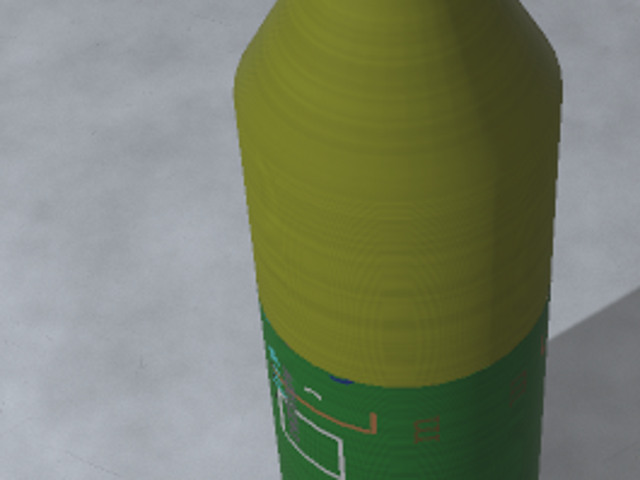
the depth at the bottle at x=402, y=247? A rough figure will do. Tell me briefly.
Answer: I'd estimate 18 inches.
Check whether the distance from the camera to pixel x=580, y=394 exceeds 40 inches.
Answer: no
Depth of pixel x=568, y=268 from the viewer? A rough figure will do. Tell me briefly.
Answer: 29 inches.
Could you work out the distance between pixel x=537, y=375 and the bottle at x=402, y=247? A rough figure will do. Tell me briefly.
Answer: Looks like 4 inches.
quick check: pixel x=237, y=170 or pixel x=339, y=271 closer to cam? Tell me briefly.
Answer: Pixel x=339, y=271, it seems.
